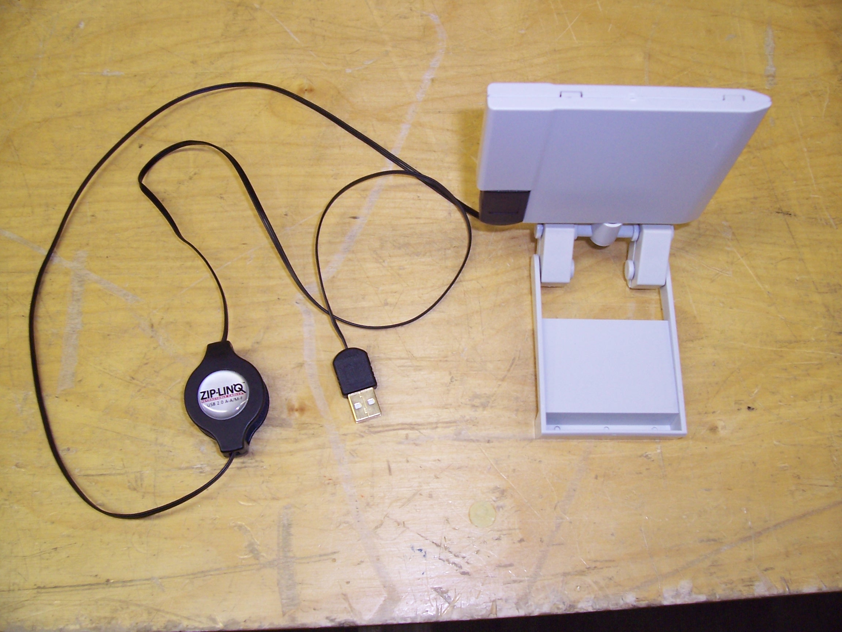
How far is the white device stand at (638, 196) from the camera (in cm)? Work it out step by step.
Opposite edges: (624, 85), (624, 436)
Real span ≈ 14.2 cm
Span in pixels = 436 - 85 = 351 px
Focal length ≈ 830 px
Depth = focal length · real span / span in pixels = 830 · 14.2 / 351 = 33.6 cm
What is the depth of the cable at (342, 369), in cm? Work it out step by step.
Opposite edges: (371, 138), (85, 504)
Real span ≈ 22.2 cm
Span in pixels = √((371 - 85)² + (504 - 138)²) = 464 px
Depth = focal length · real span / span in pixels = 830 · 22.2 / 464 = 39.7 cm
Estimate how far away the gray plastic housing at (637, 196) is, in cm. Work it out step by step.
Opposite edges: (628, 86), (628, 436)
Real span ≈ 14.2 cm
Span in pixels = 436 - 86 = 350 px
Depth = focal length · real span / span in pixels = 830 · 14.2 / 350 = 33.7 cm
